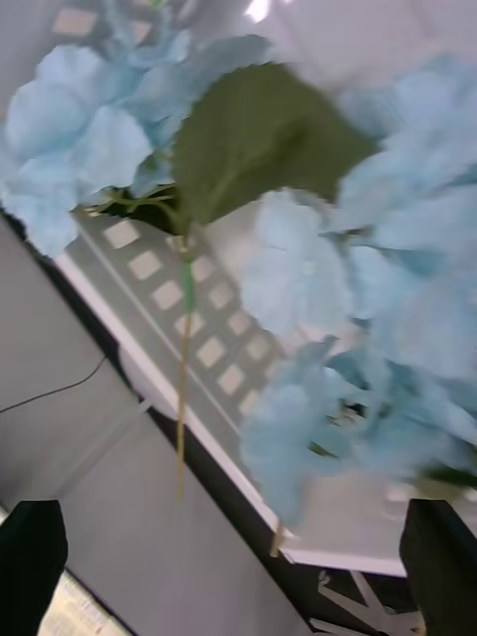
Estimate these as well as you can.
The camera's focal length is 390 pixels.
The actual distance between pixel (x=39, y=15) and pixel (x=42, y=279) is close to 178 cm.
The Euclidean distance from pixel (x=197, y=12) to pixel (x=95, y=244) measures 15 cm.
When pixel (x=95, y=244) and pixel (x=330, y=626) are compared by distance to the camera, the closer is pixel (x=95, y=244).
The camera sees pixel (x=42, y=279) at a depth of 177 cm.
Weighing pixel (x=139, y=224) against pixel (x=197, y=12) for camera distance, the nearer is pixel (x=197, y=12).
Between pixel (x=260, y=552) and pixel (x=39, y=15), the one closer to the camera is pixel (x=39, y=15).
